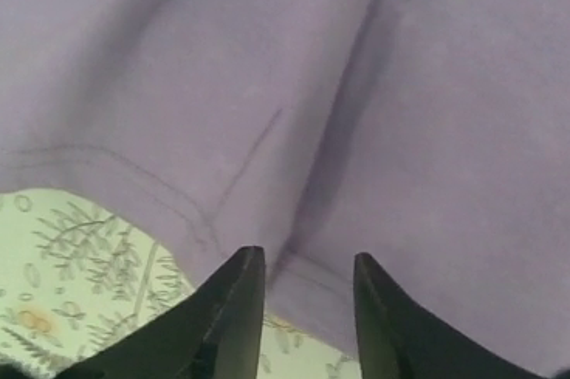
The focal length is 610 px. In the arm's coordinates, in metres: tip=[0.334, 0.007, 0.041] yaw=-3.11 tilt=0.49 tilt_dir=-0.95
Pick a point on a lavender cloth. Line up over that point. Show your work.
Lavender cloth: at (499, 51)
Spot straight below the gripper: (334, 207)
Gap right in the picture ≈ 0.039 m
Gap up in the picture ≈ 0.049 m
Picture right, in the arm's axes = (cos(yaw), sin(yaw)) = (cos(-3.11), sin(-3.11)) = (-1.000, -0.032)
Picture up, in the arm's axes = (-sin(yaw), cos(yaw)) = (0.032, -1.000)
Move = gap right × picture right + gap up × picture up = 0.039 × (-1.000, -0.032) + 0.049 × (0.032, -1.000) = (-0.037, -0.050) m
Goal = tip + move = (0.334, 0.007) + (-0.037, -0.050) = (0.297, -0.043) m
Length of the move = √((-0.037)² + (-0.050)²) = 0.062 m
Lined up already (within 0.02 m)? 0.062 ≥ 0.02, so no
